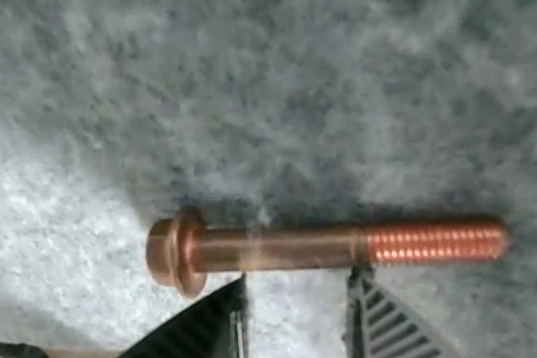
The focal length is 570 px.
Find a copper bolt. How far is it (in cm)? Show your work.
Position in the image: (326, 245)
Opposite edges: (146, 252), (503, 252)
Span in pixels = 503 - 146 = 357 px
Physical span ≈ 7.4 cm
Depth = focal length × physical span / span in pixels = 570 × 7.4 / 357 = 11.8 cm
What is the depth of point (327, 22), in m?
0.10
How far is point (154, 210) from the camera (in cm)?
14.1
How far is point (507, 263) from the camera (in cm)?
12.1
